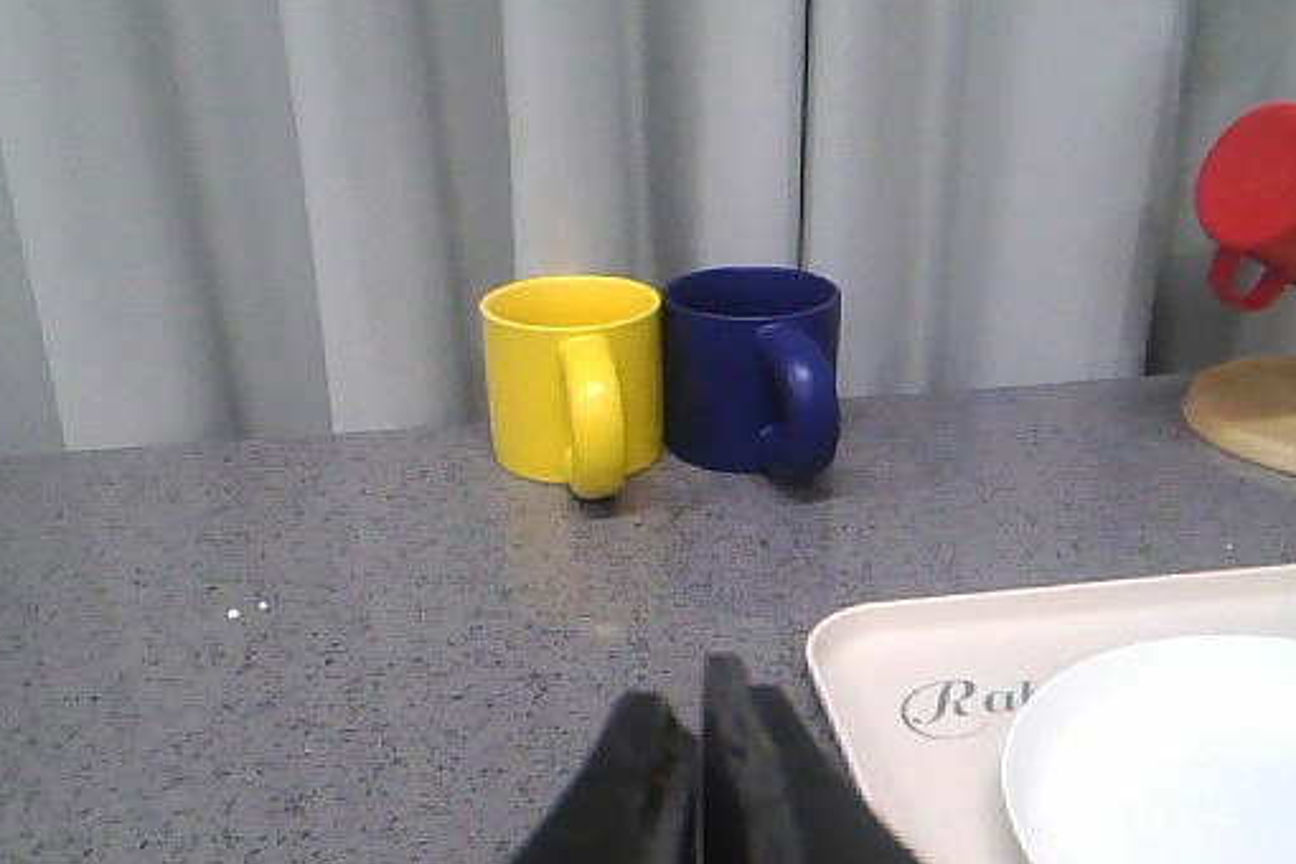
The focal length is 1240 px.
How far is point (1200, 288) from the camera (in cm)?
71.9
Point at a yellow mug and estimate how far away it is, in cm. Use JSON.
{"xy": [570, 341], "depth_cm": 56.6}
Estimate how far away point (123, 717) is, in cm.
44.1
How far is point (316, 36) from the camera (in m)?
0.587
